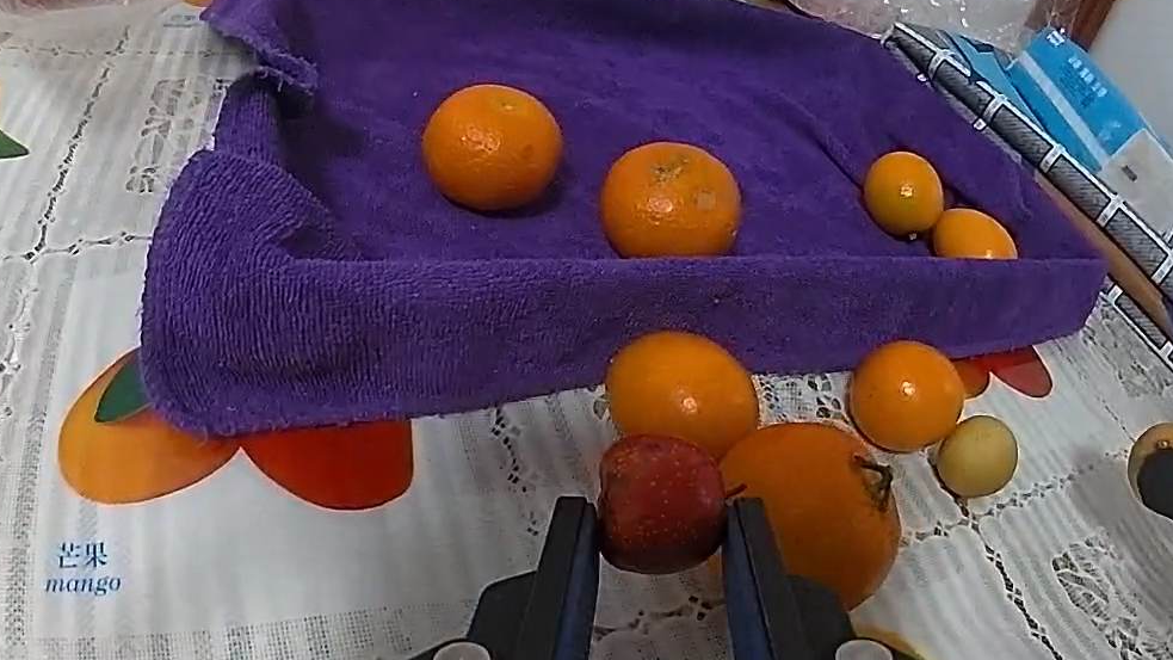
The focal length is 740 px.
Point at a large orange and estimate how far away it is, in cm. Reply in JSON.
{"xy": [672, 202], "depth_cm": 20.0}
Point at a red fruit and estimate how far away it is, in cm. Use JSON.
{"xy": [659, 504], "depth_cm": 10.8}
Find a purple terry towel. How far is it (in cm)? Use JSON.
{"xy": [314, 288], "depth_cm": 12.5}
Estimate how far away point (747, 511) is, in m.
0.112
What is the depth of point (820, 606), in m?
0.089
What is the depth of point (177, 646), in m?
0.102
